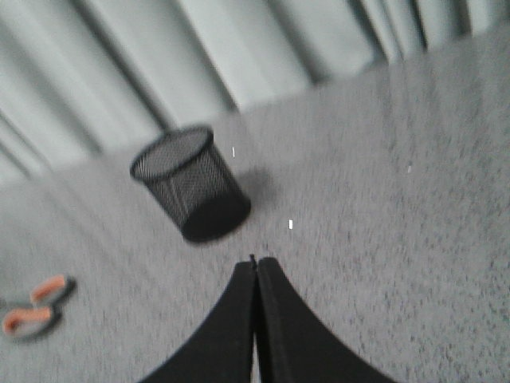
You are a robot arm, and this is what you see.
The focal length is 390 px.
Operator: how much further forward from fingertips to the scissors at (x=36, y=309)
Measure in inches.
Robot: 10.0 in
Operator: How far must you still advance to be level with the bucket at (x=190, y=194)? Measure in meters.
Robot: 0.240 m
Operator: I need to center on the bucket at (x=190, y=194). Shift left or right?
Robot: left
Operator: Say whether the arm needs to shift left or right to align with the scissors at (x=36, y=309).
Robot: left
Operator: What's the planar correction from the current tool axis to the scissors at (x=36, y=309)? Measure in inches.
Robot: 9.3 in to the left / 8.1 in down
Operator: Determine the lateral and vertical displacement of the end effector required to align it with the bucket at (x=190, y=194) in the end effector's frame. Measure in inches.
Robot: 2.4 in to the left / 2.6 in down
